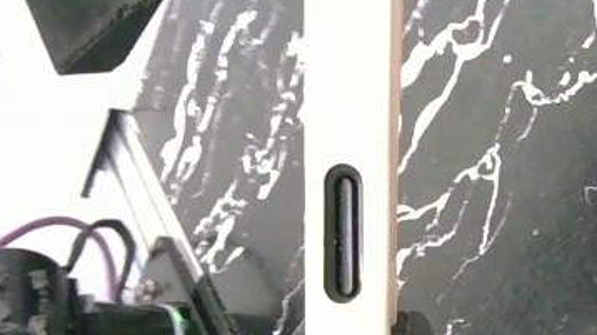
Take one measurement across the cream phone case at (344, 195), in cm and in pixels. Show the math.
Physical span ~ 1.2 cm
Opposite edges: (305, 195), (395, 197)
Span in the image = sqrt((395 - 305)**2 + (197 - 195)**2) = 90 px
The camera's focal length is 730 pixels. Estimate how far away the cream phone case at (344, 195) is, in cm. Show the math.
Depth = focal length * physical span / span in the image = 730 * 1.2 / 90 = 9.7 cm
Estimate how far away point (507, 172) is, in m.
0.267
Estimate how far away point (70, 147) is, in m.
0.651
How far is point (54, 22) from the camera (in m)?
0.216
